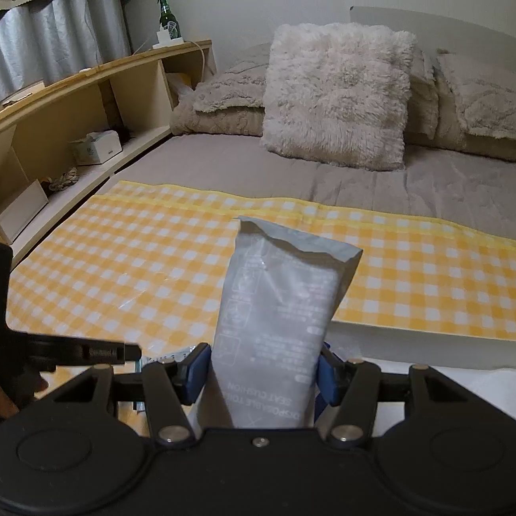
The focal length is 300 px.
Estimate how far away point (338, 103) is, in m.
0.538
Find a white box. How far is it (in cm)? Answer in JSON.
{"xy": [97, 147], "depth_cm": 69.6}
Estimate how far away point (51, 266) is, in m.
0.451
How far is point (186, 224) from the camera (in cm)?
50.8
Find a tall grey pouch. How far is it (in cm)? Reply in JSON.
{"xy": [286, 282], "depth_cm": 11.6}
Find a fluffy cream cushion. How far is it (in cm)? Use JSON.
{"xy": [337, 93], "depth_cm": 53.3}
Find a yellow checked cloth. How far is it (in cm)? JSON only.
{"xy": [134, 267], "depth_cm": 43.9}
